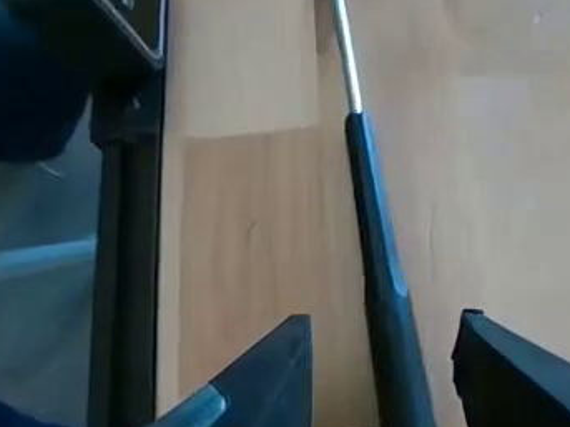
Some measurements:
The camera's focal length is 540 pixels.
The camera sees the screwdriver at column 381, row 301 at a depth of 147 millimeters.
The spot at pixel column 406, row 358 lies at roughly 139 millimeters from the camera.
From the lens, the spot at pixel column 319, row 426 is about 148 millimeters away.
